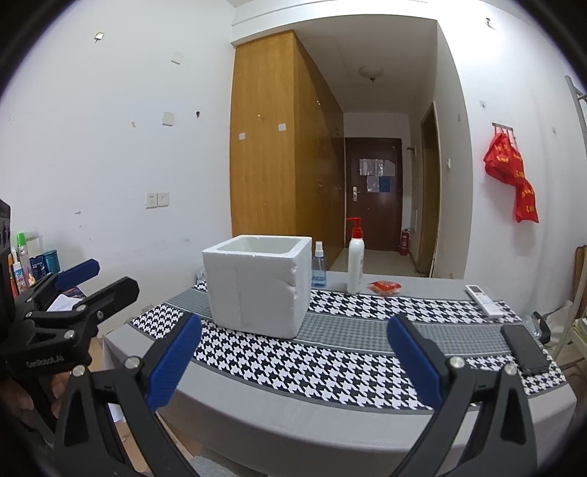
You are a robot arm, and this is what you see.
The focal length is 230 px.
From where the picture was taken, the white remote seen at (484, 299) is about 41.4 centimeters away.
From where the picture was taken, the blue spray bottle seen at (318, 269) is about 62.5 centimeters away.
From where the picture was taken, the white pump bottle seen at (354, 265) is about 55.1 centimeters away.
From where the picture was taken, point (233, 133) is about 168.0 centimeters away.
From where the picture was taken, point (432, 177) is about 234.3 centimeters away.
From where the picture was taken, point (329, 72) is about 211.9 centimeters away.
